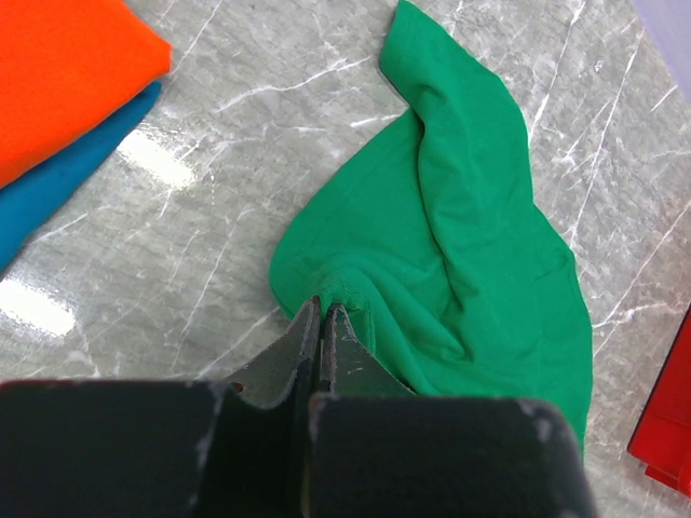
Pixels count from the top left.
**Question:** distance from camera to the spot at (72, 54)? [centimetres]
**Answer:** 21.0 centimetres

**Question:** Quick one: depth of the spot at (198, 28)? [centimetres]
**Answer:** 27.6 centimetres

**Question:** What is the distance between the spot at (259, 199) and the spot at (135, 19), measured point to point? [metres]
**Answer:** 0.127 metres

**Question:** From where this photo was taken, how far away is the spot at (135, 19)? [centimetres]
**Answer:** 22.6 centimetres

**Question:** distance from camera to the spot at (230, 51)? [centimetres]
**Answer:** 28.6 centimetres

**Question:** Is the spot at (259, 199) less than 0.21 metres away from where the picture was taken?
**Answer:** nope

